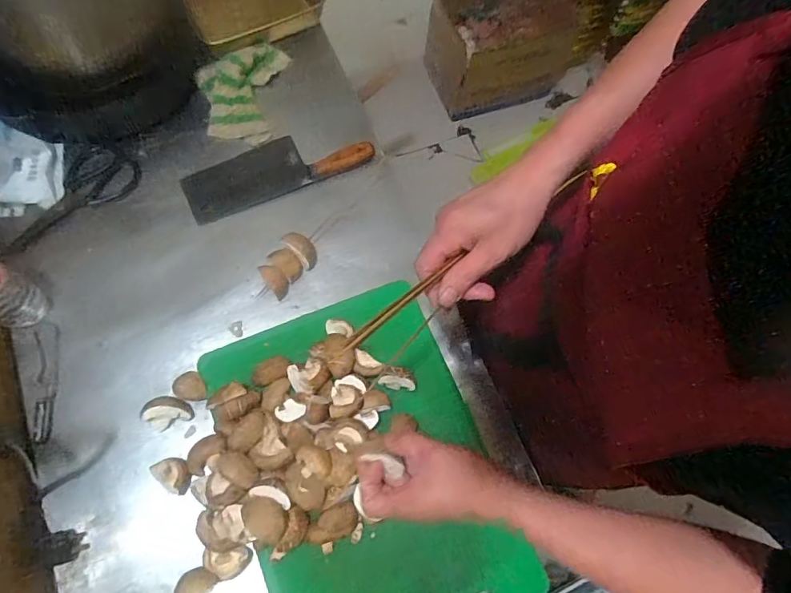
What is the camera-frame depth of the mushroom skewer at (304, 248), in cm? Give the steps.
Edges: (354, 203), (275, 298)
Actual size parallel to the image plane ~ 19.8 cm
Apparent size = sqrt((354 - 275)**2 + (298 - 203)**2) = 124 px
Focal length ~ 470 px
Depth = focal length * actual size / apparent size = 470 * 19.8 / 124 = 75.0 cm
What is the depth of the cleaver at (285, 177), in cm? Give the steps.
Edges: (191, 212), (372, 143)
Actual size parallel to the image plane ~ 33.1 cm
Apparent size = sqrt((372 - 191)**2 + (212 - 143)**2) = 194 px
Depth = focal length * actual size / apparent size = 470 * 33.1 / 194 = 80.2 cm
